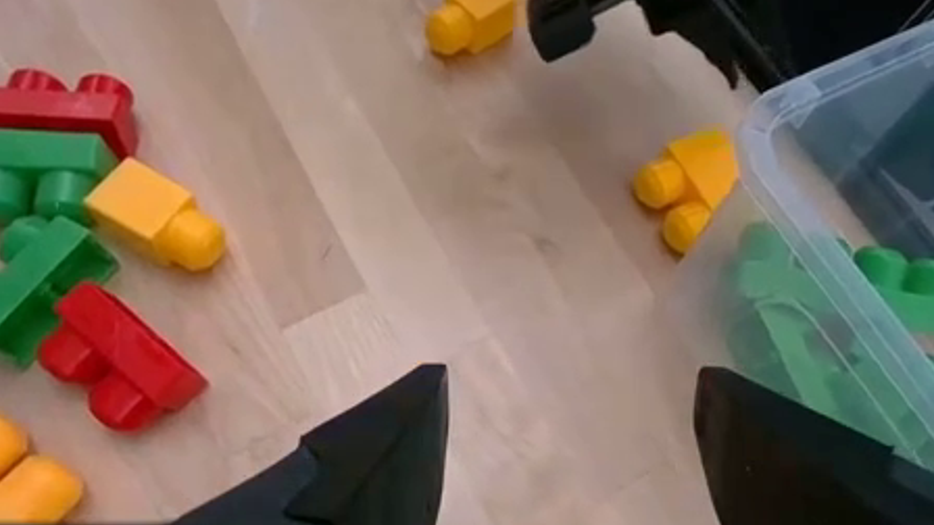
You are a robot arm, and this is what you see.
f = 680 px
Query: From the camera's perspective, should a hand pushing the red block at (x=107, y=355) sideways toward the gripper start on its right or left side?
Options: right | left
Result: left
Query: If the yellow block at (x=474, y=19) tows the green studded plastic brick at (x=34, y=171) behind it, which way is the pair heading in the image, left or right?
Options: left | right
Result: right
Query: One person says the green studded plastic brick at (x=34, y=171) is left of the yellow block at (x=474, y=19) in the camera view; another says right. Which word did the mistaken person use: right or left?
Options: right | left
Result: right
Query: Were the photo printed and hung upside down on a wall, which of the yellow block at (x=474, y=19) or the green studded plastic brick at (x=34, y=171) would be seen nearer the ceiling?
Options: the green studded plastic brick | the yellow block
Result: the green studded plastic brick
